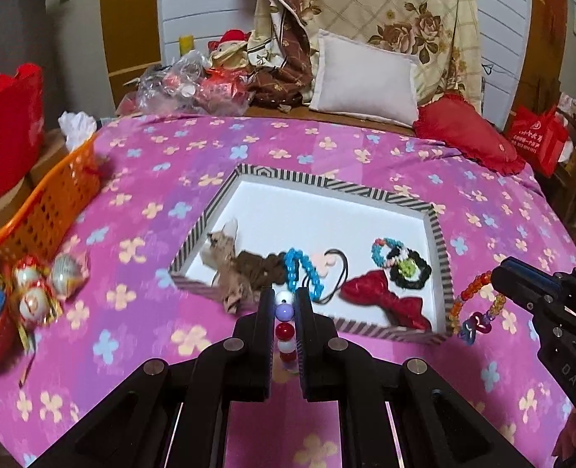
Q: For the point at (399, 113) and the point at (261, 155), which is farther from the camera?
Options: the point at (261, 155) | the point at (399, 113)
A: the point at (399, 113)
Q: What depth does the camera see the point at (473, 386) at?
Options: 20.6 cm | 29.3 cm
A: 20.6 cm
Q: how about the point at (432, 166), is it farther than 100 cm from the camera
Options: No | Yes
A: No
